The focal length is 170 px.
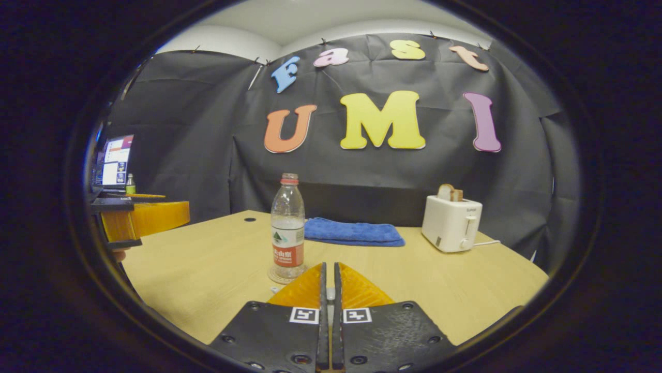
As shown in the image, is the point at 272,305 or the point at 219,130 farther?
the point at 219,130

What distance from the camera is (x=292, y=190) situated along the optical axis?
27.6 centimetres

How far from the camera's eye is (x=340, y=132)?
2.245ft

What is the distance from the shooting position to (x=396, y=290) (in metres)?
0.242

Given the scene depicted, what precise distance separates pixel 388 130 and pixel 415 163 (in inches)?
7.29

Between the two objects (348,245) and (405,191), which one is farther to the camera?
(405,191)

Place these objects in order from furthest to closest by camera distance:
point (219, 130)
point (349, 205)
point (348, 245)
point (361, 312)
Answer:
point (219, 130) → point (349, 205) → point (348, 245) → point (361, 312)

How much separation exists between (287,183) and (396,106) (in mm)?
602

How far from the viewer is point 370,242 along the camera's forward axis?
0.474 m

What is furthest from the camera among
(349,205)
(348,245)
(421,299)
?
(349,205)

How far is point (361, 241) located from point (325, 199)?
279mm

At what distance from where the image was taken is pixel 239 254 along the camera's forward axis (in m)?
0.354

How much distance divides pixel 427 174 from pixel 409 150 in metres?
0.123

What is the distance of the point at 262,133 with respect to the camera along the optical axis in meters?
0.829

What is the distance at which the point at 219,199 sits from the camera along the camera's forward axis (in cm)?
82.0

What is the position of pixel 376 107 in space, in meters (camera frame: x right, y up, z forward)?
(0.188, 0.406, 0.622)

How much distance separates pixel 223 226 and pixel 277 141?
1.733 feet

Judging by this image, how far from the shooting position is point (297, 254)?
0.889ft

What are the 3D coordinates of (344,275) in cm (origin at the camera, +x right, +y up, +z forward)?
(0.9, -7.6, 11.4)

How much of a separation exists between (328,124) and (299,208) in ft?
1.876

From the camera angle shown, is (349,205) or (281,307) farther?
(349,205)

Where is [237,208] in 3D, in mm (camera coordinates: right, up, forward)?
(-561, -120, 850)

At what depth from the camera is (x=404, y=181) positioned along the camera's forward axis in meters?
0.584
